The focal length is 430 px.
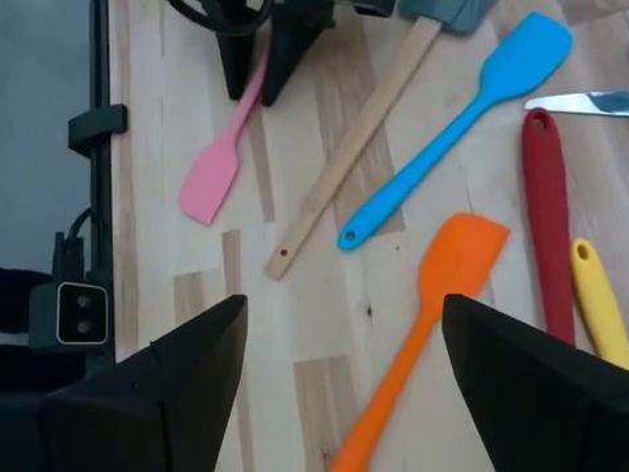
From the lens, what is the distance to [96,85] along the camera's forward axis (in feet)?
1.27

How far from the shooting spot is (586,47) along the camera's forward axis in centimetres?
27.9

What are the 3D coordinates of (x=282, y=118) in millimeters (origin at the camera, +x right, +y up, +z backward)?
(-25, 91, -328)

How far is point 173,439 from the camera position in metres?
0.06

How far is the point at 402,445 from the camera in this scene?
0.838 feet

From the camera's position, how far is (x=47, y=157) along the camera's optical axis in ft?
5.01

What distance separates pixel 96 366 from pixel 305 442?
0.556ft

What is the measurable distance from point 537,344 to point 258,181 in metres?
0.27

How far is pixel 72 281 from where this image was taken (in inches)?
12.05

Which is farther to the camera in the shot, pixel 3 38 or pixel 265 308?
pixel 3 38

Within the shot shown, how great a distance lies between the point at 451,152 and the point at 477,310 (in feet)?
0.71

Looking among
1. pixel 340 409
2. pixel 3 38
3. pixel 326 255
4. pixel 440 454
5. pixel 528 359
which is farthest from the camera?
pixel 3 38

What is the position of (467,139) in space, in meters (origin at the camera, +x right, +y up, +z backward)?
(0.103, 0.065, -0.287)

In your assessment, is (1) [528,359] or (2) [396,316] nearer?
(1) [528,359]

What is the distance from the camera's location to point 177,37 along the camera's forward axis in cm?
37.5

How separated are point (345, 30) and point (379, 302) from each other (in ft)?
0.69

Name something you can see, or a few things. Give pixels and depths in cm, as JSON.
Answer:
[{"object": "orange spatula", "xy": [421, 323], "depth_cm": 26.5}]

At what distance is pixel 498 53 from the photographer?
0.949 ft
